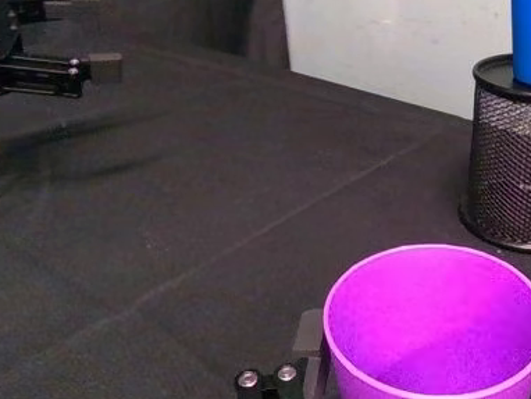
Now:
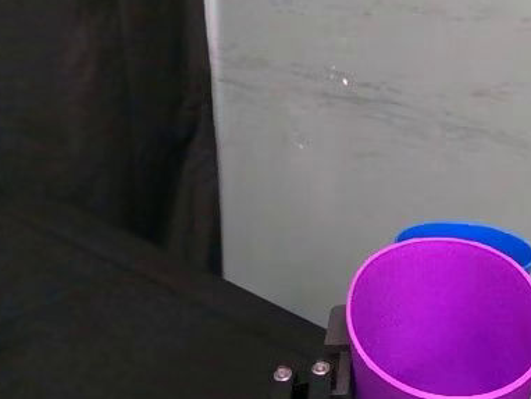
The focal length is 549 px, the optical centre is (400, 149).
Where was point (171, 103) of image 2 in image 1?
out of view
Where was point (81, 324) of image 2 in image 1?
[204, 104]
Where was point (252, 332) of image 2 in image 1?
[350, 107]
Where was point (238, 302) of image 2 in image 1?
[332, 90]
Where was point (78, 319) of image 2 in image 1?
[200, 102]
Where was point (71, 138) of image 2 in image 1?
out of view
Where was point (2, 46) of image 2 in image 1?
out of view
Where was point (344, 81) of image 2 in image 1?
out of view
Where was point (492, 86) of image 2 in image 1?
out of view
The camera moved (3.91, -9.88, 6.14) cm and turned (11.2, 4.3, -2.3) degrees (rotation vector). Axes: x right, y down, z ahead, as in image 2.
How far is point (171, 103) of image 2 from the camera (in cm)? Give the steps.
Match in image 1: out of view, so can't triangulate
Estimated depth ≈ 91.4 cm
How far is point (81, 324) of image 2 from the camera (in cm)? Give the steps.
Match in image 1: (204, 104)
Lens distortion: small
Corrected for the turn = (204, 104) rotated by (-11.2, -4.3, 2.3) degrees = (156, 203)
Disparity in y = 203 - 324 = -121 px
Pixels from centre = 203 - 149 = 54 px
Depth = (focal length · move down - pixels from centre · move ahead) / disparity = (549 · (-9.88) - 54 · 6.14) / (-121) = (-5424.12 - 331.56) / (-121) = -5755.68 / (-121) = 47.6 cm
